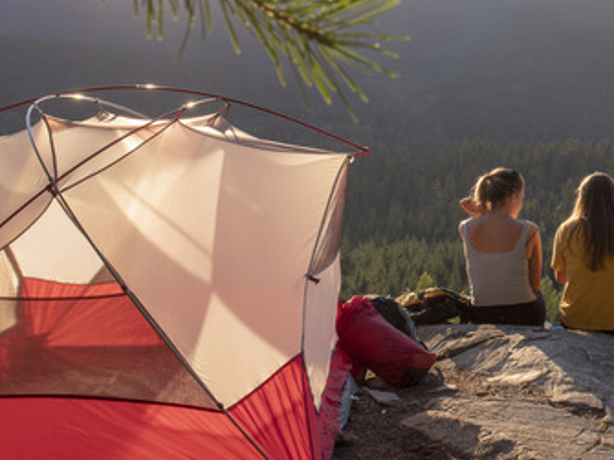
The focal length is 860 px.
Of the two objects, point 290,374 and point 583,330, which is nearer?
point 290,374

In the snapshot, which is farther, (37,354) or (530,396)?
(530,396)

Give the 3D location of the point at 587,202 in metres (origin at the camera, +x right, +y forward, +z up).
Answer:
(2.51, 7.43, 0.24)

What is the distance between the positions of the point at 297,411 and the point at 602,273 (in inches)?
142

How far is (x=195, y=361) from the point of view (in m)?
5.17

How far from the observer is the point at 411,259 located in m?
50.2

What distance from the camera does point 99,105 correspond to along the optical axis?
7.48m

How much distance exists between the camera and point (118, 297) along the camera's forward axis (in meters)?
5.44

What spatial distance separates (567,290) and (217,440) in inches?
164

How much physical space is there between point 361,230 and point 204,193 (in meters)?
66.4

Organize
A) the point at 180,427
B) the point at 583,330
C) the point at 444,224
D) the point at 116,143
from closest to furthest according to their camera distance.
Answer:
1. the point at 180,427
2. the point at 116,143
3. the point at 583,330
4. the point at 444,224

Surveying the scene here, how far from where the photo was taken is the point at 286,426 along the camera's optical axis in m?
5.18

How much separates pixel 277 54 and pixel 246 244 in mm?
4147

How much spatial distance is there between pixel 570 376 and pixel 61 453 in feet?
11.7

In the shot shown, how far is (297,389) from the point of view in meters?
5.47

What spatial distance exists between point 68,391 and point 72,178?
1.32 m

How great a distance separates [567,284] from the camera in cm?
780

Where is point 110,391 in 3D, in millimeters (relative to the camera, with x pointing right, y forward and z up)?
(-1074, 5188, -903)

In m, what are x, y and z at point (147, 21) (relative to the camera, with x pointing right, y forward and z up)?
(-0.30, 1.74, 0.41)

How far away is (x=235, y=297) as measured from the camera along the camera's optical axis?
18.6 ft

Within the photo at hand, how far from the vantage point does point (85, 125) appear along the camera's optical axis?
6536mm

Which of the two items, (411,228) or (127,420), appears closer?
(127,420)

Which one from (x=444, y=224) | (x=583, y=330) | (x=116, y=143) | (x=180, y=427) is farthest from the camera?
(x=444, y=224)
